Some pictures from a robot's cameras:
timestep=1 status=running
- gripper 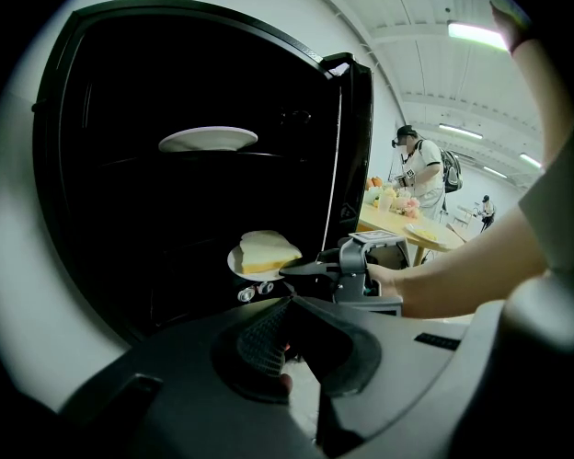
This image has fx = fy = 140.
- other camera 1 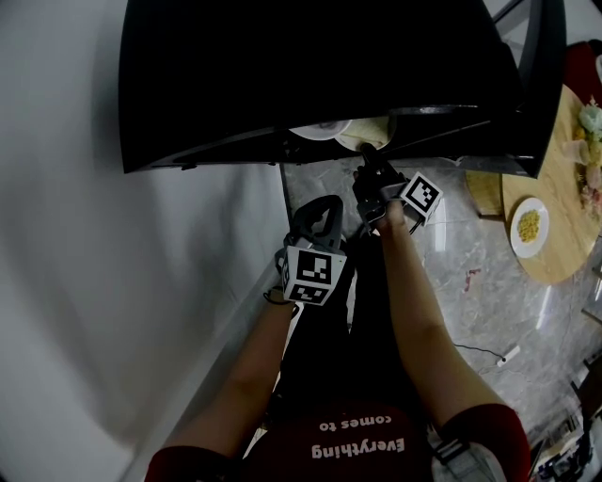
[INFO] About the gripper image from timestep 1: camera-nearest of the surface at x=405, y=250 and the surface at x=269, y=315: surface at x=269, y=315
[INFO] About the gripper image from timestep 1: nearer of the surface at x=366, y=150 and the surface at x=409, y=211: surface at x=366, y=150
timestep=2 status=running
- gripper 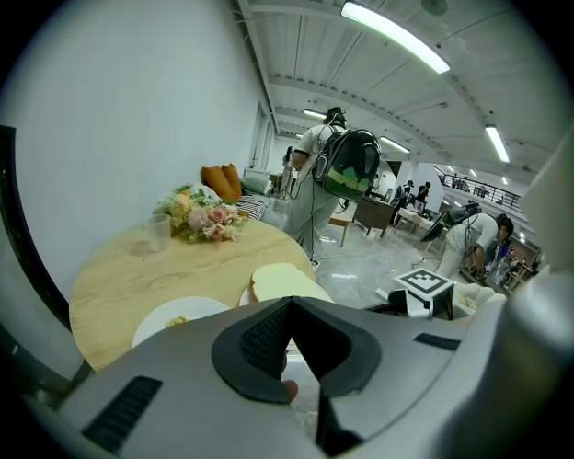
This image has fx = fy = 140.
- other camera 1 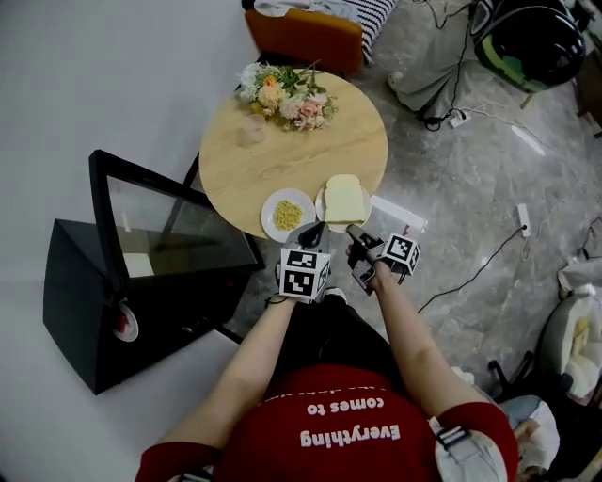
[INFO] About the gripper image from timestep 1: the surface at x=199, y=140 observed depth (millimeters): 115
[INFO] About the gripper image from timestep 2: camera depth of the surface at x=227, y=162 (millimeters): 1970
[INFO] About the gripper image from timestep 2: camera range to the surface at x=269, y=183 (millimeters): 2469
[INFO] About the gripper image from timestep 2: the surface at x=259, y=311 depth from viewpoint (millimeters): 82
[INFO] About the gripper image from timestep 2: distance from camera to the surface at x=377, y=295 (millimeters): 1273
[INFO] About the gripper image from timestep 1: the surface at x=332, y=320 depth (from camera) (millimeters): 66
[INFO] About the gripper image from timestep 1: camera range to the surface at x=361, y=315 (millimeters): 65
